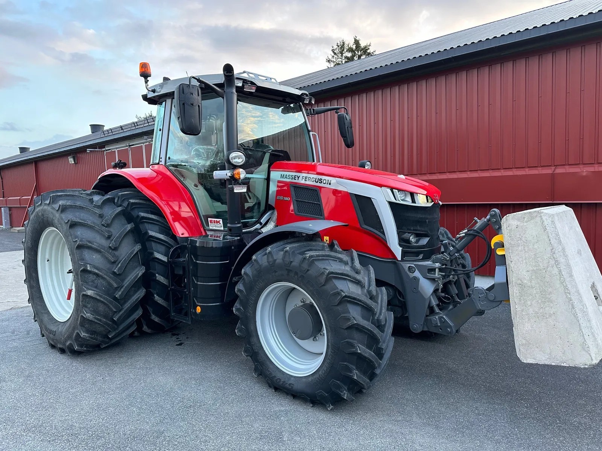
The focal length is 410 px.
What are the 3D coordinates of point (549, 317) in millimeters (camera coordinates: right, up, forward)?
(1341, -498, 2232)

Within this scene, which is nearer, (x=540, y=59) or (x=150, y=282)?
(x=150, y=282)

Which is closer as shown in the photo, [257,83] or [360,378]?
[360,378]

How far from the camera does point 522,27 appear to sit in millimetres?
5723

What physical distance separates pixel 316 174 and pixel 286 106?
1.02 m

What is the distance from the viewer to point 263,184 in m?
3.59

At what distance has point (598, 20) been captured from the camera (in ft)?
15.7

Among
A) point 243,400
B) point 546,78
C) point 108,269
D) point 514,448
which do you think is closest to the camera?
point 514,448

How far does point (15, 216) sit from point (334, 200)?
22.6 meters

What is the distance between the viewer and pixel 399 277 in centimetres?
295

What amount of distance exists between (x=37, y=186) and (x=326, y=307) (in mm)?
20714

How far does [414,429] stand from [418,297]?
828mm

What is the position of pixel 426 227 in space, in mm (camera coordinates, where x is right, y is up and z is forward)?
(946, -13, 3121)

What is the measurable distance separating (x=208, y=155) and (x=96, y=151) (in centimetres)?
1357

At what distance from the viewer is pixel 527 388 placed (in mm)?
2947

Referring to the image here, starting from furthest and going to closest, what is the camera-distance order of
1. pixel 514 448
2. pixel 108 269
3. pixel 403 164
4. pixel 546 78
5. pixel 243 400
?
pixel 403 164 > pixel 546 78 > pixel 108 269 > pixel 243 400 > pixel 514 448

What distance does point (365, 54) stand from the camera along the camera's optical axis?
32031mm

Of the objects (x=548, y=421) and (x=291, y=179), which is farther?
(x=291, y=179)

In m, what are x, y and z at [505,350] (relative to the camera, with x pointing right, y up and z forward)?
(1.82, -1.11, 3.68)

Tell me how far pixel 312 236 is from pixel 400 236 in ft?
2.10

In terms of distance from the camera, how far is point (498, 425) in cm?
249

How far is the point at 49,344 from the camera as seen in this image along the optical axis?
12.7 feet

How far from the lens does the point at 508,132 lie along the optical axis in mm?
5734
